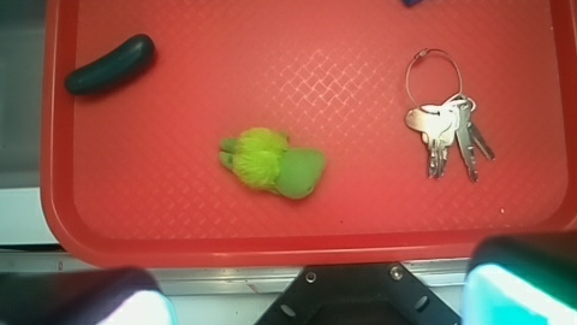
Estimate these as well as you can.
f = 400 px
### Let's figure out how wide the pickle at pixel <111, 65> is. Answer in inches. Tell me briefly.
The width of the pickle at pixel <111, 65> is 0.9 inches.

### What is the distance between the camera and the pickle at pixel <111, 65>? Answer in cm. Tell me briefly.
The pickle at pixel <111, 65> has a depth from the camera of 27.6 centimeters.

